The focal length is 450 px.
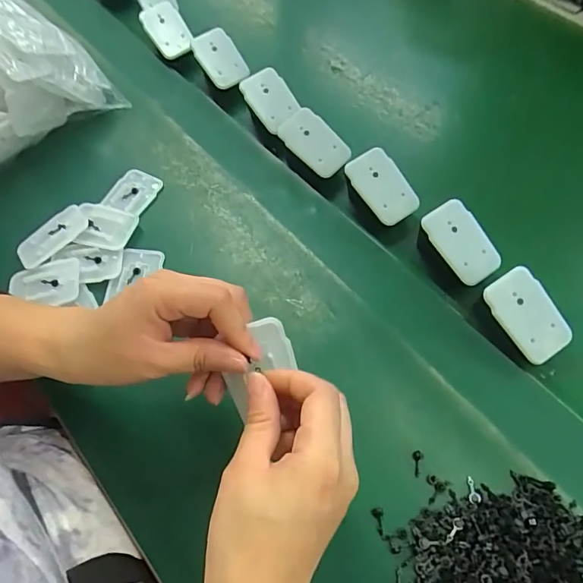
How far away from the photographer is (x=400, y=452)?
33.0 cm

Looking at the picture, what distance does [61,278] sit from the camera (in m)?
0.390

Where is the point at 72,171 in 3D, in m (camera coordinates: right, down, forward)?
(-0.218, -0.120, 0.447)

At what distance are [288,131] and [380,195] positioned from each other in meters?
0.108

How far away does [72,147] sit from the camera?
18.20 inches

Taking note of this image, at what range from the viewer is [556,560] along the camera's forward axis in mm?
287

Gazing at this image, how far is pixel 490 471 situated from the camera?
319 millimetres

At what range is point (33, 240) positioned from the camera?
40.9 cm

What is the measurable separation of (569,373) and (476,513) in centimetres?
13.3

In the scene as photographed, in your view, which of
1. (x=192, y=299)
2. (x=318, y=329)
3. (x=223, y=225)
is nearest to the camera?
(x=192, y=299)

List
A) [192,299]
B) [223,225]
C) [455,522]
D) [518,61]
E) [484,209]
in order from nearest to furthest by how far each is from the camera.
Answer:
[192,299]
[455,522]
[223,225]
[518,61]
[484,209]

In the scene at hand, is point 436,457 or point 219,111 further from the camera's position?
point 219,111

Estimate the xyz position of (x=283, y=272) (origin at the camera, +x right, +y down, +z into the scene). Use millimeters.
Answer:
(-7, -16, 396)

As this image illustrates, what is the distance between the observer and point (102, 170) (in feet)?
1.471

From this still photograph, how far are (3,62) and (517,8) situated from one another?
577mm

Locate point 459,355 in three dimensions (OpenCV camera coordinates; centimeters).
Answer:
(13.9, 5.3, 37.0)

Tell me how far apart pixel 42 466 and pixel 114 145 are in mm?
309

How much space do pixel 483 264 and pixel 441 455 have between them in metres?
0.154

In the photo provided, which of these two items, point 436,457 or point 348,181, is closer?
point 436,457

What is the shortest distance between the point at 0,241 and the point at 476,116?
745 millimetres

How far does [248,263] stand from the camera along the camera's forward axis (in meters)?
0.403

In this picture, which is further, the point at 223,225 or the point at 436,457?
the point at 223,225

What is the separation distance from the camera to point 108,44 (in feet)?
1.792
